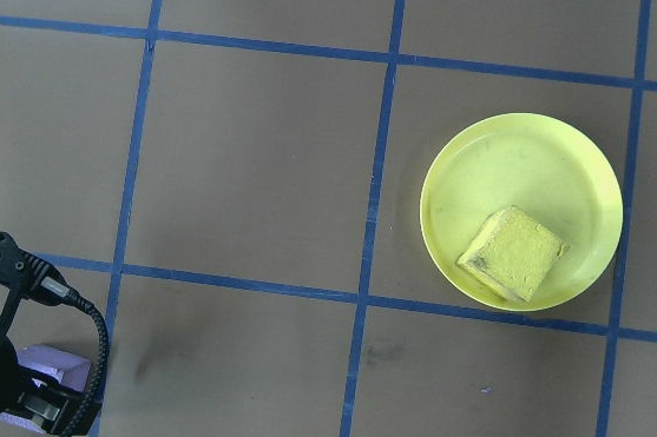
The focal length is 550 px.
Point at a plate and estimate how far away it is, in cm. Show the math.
Pixel: (530, 161)
Edges: (420, 212), (622, 212)
Size in pixels = 622 - 420 = 202 px
Real size ≈ 18.2 cm
Distance from the camera = focal length · real size / size in pixels = 550 · 18.2 / 202 = 49.6 cm
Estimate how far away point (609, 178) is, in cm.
50.3
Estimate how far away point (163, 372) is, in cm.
53.4
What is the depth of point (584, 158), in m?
0.509
